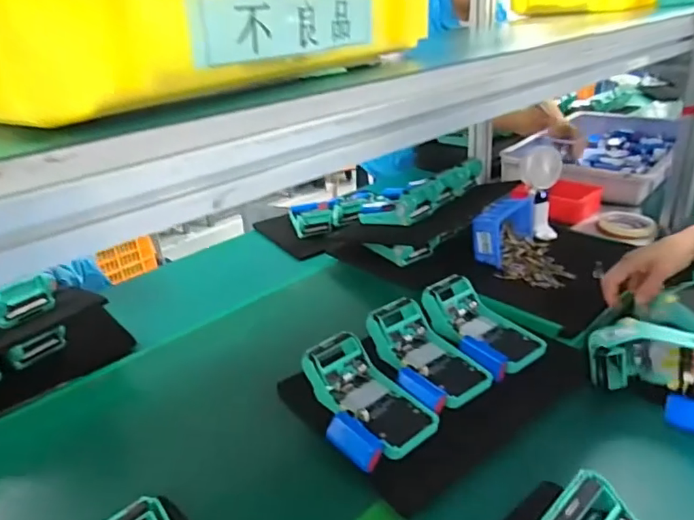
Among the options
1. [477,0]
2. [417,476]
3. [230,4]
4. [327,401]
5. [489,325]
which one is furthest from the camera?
[477,0]

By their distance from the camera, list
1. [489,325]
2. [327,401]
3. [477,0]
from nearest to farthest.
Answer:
[327,401]
[489,325]
[477,0]

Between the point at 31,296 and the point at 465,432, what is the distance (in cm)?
66.6

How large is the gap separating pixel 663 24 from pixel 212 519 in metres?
1.080

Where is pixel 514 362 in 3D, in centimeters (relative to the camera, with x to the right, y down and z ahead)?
(21.6, 13.3, 65.2)

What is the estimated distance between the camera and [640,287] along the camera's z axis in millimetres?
725

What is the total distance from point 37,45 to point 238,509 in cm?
81.2

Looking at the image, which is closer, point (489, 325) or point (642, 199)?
point (489, 325)

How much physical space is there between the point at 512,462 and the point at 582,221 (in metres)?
0.686

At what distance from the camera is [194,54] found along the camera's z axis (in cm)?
31.1

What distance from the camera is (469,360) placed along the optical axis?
26.03 inches

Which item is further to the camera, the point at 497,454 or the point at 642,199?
the point at 642,199

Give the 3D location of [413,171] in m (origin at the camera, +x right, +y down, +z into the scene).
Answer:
(0.226, -0.302, 1.711)

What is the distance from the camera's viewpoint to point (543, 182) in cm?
100.2

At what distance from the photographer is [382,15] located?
468 millimetres

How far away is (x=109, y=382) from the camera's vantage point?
795 mm

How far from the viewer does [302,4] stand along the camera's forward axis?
1.195 ft

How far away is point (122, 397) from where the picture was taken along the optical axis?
2.648 feet

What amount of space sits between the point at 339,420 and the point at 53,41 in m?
0.450

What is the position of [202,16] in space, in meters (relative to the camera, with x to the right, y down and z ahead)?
(-0.088, -0.149, 0.307)

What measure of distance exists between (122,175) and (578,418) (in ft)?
1.958

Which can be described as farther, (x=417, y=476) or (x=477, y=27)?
(x=477, y=27)

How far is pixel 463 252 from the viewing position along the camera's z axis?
3.515 feet
